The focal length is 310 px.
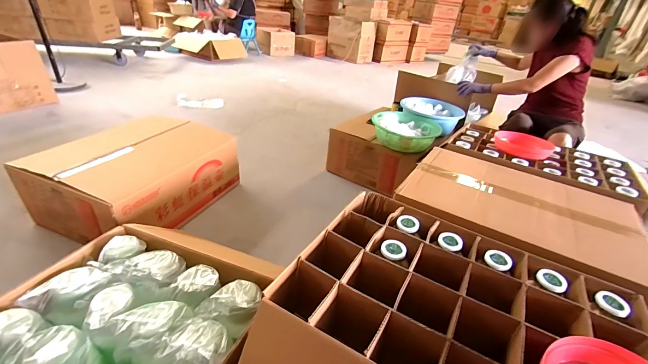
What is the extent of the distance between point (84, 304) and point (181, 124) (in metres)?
0.950

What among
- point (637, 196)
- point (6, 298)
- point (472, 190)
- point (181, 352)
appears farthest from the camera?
point (637, 196)

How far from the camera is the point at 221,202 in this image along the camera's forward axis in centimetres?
145.5

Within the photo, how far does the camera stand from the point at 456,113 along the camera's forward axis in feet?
6.241

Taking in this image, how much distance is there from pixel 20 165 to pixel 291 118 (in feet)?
5.283

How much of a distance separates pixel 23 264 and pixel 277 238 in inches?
33.20

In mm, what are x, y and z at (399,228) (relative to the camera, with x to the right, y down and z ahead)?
(204, 127, 826)

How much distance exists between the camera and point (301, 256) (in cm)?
68.5

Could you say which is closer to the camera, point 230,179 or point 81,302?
point 81,302

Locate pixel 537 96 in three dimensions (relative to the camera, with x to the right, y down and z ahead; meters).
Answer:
(1.388, -0.557, 1.994)

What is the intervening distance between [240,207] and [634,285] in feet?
4.415

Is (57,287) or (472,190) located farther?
(472,190)

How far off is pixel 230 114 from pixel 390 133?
136.1cm

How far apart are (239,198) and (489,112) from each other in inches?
81.11

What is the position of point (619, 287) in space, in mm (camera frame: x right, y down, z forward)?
(678, 243, 684)

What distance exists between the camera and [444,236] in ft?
2.589

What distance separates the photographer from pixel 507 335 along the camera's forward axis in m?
0.607

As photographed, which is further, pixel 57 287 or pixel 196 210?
pixel 196 210

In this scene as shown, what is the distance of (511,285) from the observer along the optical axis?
0.689m

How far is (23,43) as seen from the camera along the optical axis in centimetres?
199.1

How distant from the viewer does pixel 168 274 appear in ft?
2.541

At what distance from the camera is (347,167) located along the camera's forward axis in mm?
1767

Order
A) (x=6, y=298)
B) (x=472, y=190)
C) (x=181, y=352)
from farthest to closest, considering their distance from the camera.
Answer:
(x=472, y=190) > (x=6, y=298) > (x=181, y=352)
